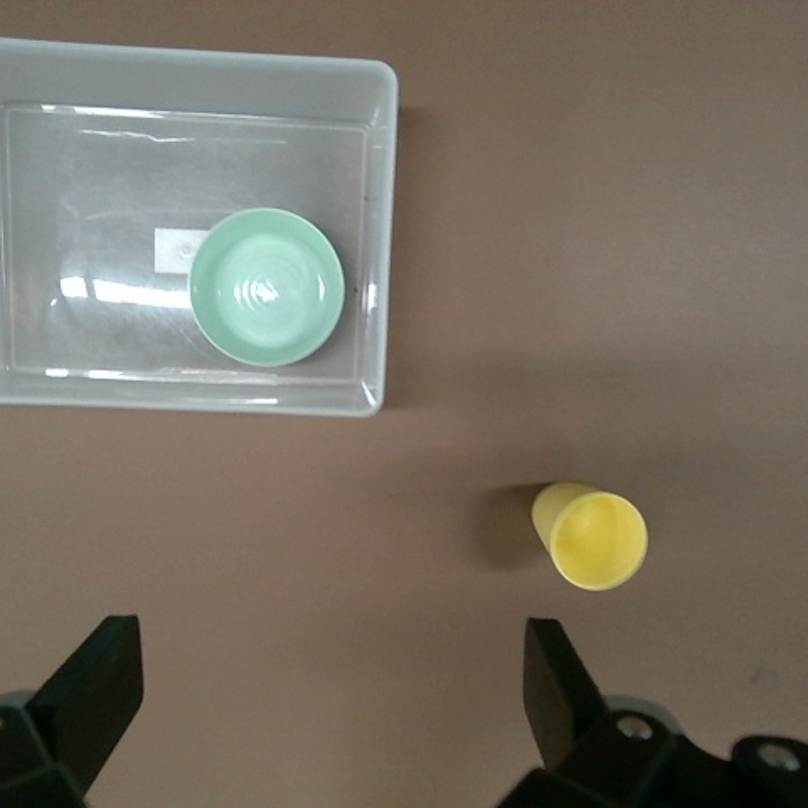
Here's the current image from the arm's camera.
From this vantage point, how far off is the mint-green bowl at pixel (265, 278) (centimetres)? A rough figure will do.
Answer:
Its depth is about 54 centimetres.
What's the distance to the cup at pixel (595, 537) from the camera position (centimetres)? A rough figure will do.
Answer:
Roughly 54 centimetres from the viewpoint.
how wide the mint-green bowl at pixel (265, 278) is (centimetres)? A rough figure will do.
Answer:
Looks like 13 centimetres.
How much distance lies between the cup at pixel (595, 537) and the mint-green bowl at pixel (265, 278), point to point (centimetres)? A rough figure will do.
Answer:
My estimate is 35 centimetres.
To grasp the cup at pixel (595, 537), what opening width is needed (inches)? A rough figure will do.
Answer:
About 3 inches across.
